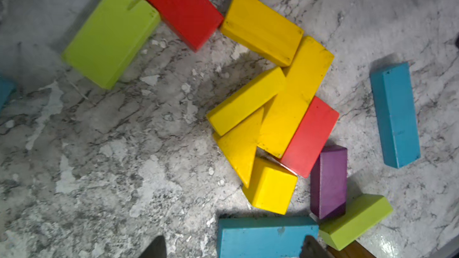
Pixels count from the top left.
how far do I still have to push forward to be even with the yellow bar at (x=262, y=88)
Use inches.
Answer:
approximately 3.0 in
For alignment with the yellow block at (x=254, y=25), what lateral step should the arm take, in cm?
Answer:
1.7 cm right
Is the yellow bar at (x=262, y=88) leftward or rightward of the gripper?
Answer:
right
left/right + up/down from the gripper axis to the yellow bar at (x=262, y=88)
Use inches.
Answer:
0.9 in right and 1.8 in up
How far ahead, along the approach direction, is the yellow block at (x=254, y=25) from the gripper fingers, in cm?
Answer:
approximately 10.2 cm
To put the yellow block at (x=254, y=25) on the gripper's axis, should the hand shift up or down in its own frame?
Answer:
up
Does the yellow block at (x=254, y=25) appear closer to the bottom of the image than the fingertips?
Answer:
no
